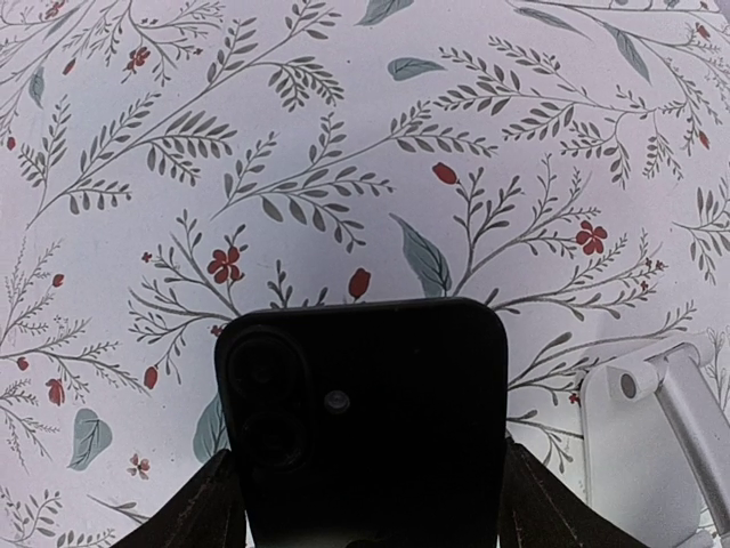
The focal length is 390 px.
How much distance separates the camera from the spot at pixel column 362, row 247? 13 cm
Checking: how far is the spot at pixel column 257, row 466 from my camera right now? 8 cm
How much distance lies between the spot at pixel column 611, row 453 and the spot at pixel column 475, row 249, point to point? 10 cm
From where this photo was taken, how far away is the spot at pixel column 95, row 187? 13 cm
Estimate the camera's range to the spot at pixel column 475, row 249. 13 cm
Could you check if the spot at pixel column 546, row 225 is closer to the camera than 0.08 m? No
